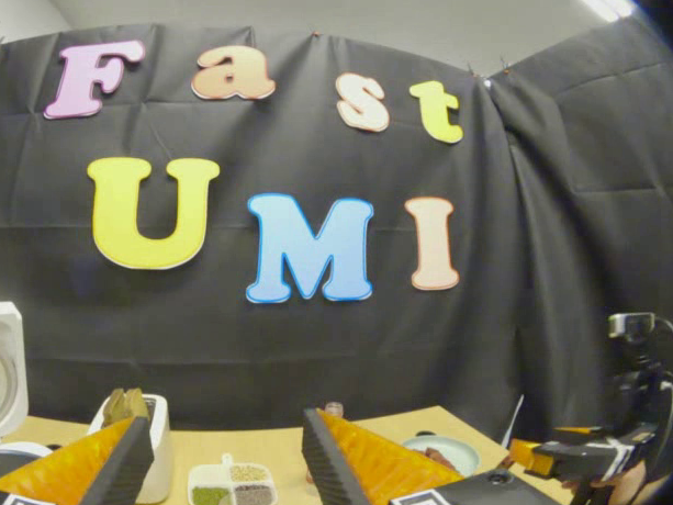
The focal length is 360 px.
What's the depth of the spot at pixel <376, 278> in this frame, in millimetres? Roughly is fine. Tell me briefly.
In camera coordinates, the spot at pixel <376, 278> has a depth of 1019 mm.
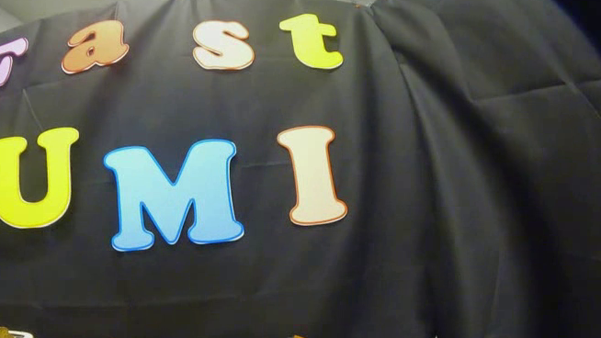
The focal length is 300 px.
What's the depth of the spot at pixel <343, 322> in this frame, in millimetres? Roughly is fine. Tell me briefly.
In camera coordinates, the spot at pixel <343, 322> has a depth of 783 mm.
